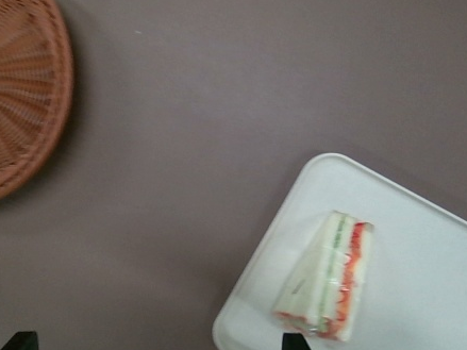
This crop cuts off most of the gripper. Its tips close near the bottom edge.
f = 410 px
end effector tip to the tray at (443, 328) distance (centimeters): 42.2
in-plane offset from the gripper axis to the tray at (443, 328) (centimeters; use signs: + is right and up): [29.2, -13.2]
